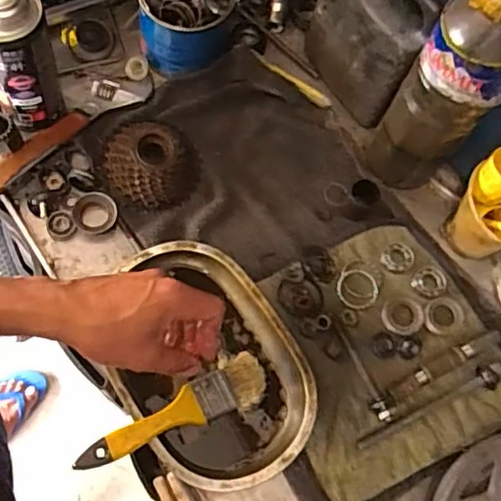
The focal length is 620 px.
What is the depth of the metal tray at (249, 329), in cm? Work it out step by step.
Edge pixels: (137, 253), (283, 471)
Actual span across the view ≈ 23.8 cm
Apparent span = sqrt((283 - 137)^2 + (471 - 253)^2) = 262 px
Distance = focal length * actual span / apparent span = 620 * 23.8 / 262 = 56.3 cm
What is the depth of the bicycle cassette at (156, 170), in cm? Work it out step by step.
Edge pixels: (102, 165), (199, 165)
Actual span across the view ≈ 10.0 cm
Apparent span = 199 - 102 = 97 px
Distance = focal length * actual span / apparent span = 620 * 10.0 / 97 = 63.9 cm
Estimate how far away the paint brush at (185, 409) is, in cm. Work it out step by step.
Edge pixels: (75, 460), (266, 386)
Actual span across the view ≈ 17.4 cm
Apparent span = sqrt((266 - 75)^2 + (460 - 386)^2) = 205 px
Distance = focal length * actual span / apparent span = 620 * 17.4 / 205 = 52.6 cm
